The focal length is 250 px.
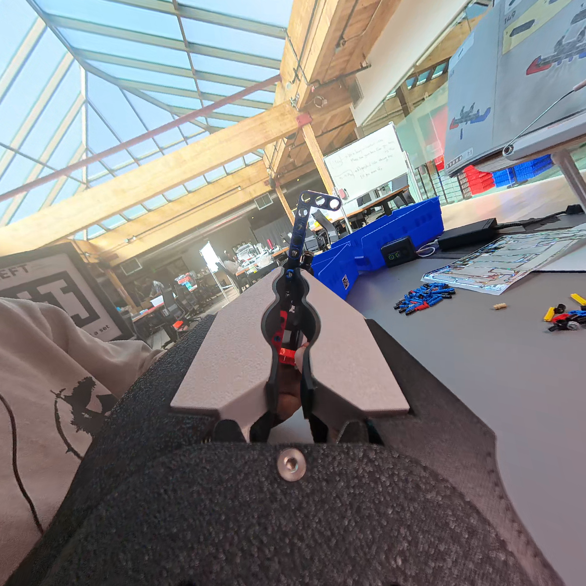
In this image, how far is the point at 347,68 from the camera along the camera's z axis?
4.791 meters

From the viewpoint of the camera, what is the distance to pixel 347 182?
3017 mm

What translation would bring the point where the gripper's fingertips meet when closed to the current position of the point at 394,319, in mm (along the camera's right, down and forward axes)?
(167, 57, 250)

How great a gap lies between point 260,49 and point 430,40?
9.683 ft

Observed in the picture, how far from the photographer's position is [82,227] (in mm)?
4554

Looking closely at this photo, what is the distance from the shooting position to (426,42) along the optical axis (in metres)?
3.599

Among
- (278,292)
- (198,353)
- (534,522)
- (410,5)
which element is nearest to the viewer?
(198,353)

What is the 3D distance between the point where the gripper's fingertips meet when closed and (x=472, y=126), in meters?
0.418

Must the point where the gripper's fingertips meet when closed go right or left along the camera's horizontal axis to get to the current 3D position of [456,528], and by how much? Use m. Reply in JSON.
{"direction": "right", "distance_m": 0.028}

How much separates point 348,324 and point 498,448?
177 millimetres

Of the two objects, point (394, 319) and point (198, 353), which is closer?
point (198, 353)

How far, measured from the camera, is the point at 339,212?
4.390m

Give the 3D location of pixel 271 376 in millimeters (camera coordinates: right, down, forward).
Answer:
(-6, 24, 72)

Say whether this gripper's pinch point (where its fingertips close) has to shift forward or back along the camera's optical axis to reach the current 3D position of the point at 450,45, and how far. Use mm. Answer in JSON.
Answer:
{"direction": "forward", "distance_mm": 3869}

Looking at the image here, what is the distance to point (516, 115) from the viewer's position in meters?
0.311

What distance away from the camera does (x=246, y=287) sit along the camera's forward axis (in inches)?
136.63

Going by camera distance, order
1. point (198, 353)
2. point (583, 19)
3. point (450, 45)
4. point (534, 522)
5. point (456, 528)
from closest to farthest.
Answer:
point (456, 528), point (198, 353), point (534, 522), point (583, 19), point (450, 45)

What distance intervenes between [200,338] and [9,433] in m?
0.245

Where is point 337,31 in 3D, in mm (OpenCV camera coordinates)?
(687, -4022, 3778)

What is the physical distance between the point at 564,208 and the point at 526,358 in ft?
9.692

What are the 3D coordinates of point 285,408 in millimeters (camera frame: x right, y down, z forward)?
(-7, 105, 223)

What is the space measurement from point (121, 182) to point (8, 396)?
5.741 m

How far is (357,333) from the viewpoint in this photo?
0.088 m

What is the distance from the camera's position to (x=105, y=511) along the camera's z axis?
0.044 meters

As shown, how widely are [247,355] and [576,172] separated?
0.483 m

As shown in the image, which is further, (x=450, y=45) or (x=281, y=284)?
(x=450, y=45)

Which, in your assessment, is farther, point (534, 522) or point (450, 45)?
point (450, 45)
